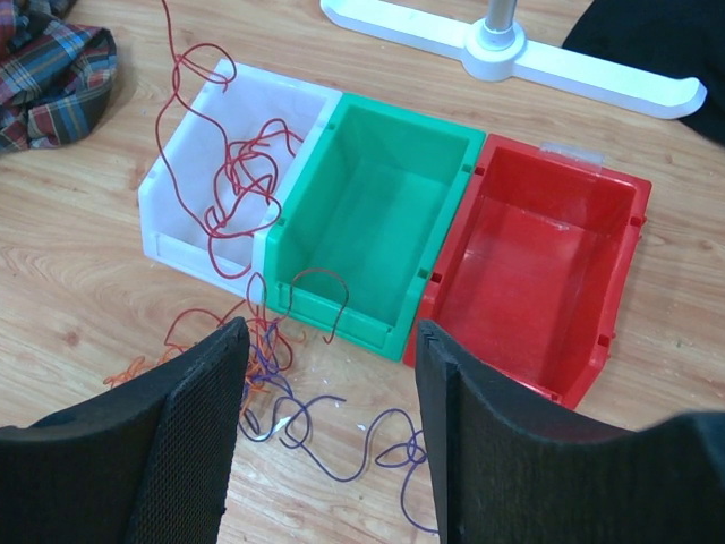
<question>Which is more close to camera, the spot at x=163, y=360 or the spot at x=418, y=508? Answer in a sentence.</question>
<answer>Weighing the spot at x=163, y=360 against the spot at x=418, y=508 for camera distance, the nearer is the spot at x=418, y=508.</answer>
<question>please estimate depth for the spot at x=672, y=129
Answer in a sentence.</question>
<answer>The distance from the camera to the spot at x=672, y=129 is 43.8 centimeters.</answer>
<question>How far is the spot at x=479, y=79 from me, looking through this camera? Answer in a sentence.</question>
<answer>Relative to the camera, the spot at x=479, y=79 sits at a depth of 47.8 centimeters.</answer>
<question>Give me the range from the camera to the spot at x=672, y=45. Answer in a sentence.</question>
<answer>From the viewpoint of this photo, the spot at x=672, y=45 is 43.0 centimeters away.</answer>
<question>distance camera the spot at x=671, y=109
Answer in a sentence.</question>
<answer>From the viewpoint of this photo, the spot at x=671, y=109 is 42.7 centimeters away.</answer>
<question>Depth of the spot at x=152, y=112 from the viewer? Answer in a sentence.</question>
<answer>The estimated depth of the spot at x=152, y=112 from the camera is 51.2 centimeters.</answer>
